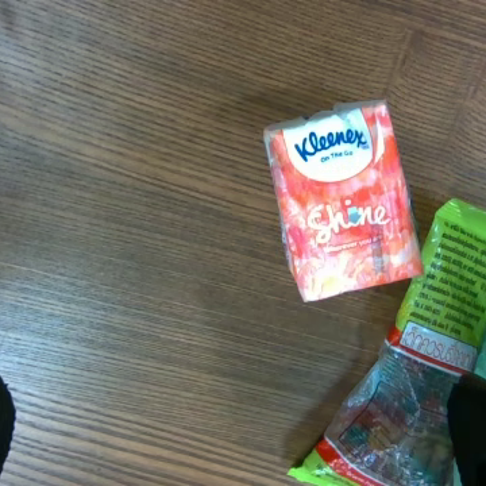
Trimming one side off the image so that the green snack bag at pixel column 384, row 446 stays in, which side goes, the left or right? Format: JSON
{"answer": "left"}
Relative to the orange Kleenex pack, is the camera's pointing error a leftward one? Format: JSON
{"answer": "yes"}
